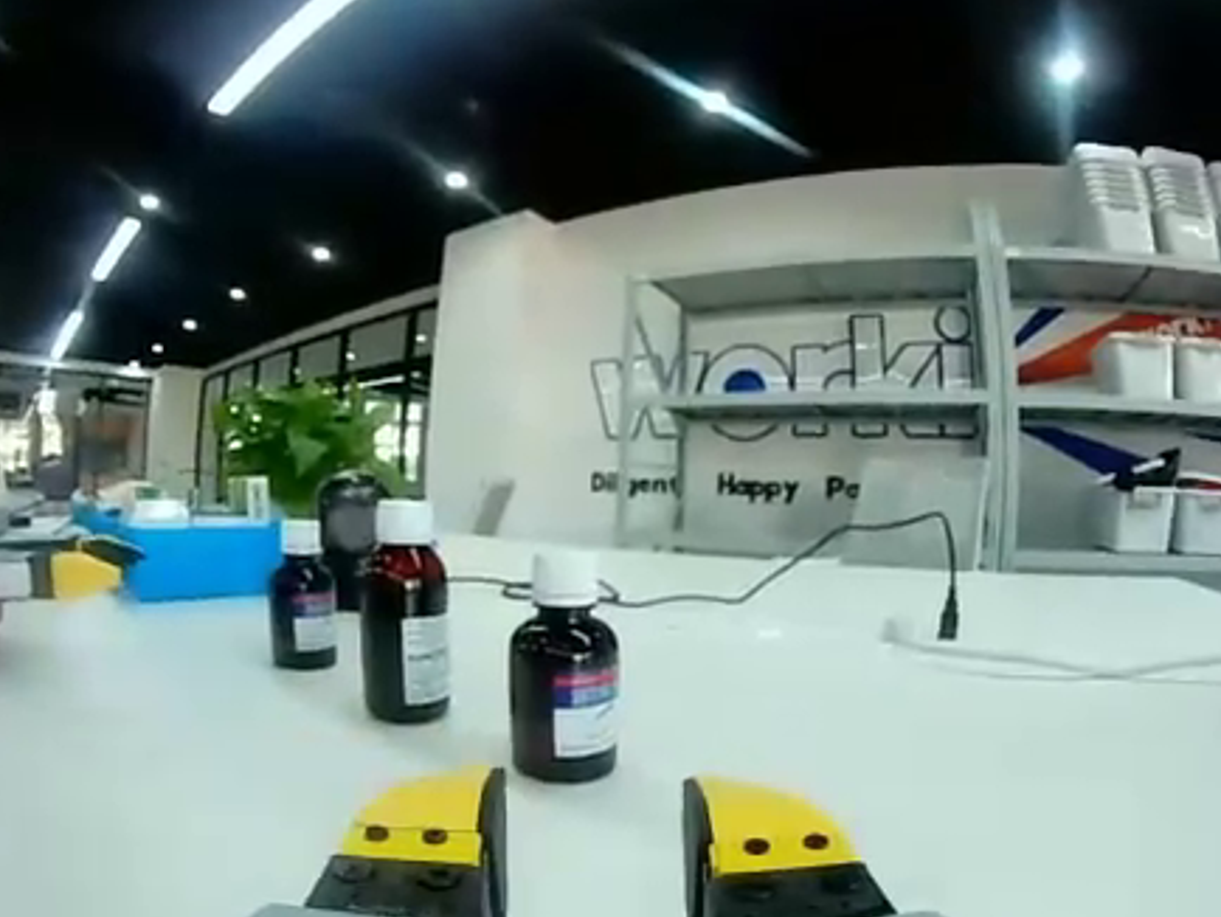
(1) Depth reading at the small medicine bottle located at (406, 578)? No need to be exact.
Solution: 28 centimeters
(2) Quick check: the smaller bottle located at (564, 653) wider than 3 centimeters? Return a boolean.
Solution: true
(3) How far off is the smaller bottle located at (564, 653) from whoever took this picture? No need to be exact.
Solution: 23 centimeters
